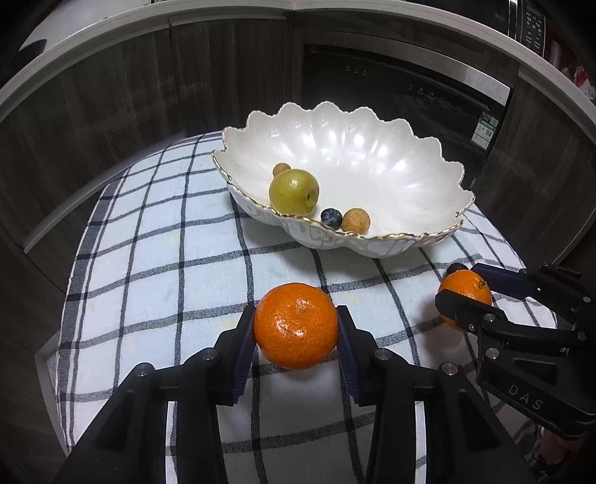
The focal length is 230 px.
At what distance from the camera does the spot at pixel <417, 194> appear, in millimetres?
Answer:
About 254 mm from the camera.
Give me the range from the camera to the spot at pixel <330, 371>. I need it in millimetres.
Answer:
Roughly 146 mm from the viewpoint.
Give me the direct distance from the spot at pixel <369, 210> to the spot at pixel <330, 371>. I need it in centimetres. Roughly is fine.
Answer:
It comes to 17 cm.
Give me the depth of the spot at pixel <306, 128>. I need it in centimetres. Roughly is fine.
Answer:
About 30 cm.
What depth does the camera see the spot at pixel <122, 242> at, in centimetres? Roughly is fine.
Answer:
The camera is 21 cm from the spot at pixel <122, 242>.
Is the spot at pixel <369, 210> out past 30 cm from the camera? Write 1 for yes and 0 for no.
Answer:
0
